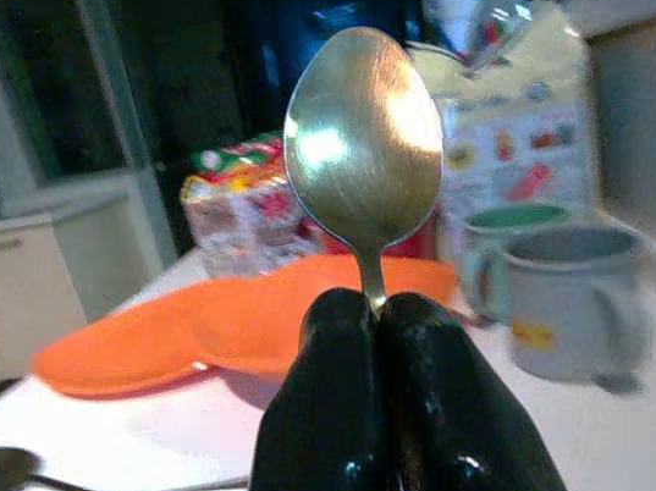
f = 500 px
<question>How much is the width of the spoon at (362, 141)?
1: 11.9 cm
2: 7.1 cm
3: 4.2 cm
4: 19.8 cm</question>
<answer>3</answer>
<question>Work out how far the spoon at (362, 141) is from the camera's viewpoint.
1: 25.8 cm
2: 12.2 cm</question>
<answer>2</answer>
